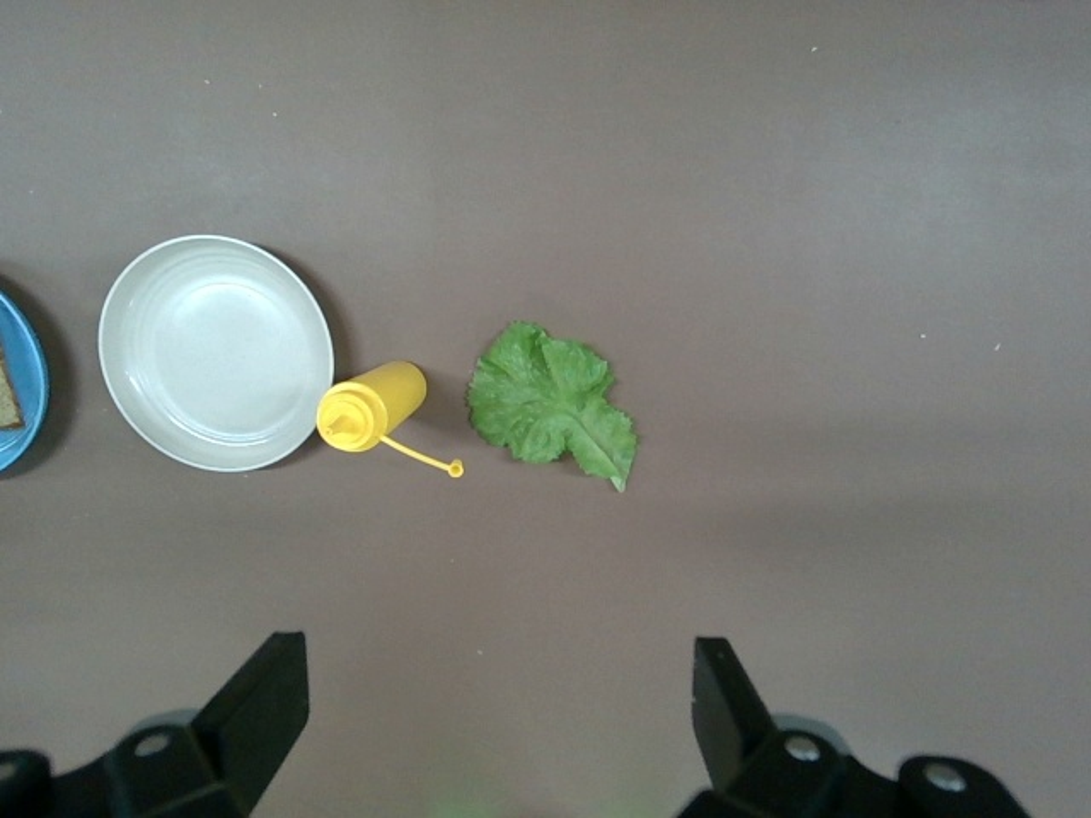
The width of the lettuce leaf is one hundred forty millimetres.
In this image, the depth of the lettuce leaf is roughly five hundred sixty-two millimetres.
